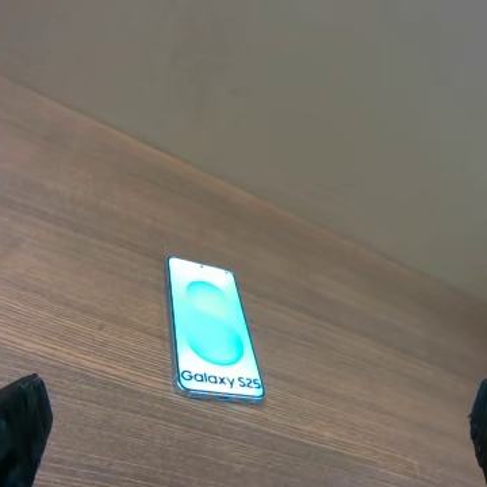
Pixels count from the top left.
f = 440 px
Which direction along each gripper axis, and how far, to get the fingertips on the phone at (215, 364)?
left: 3.9 cm; down: 15.1 cm; forward: 18.3 cm

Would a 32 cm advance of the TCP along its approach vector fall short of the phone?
no

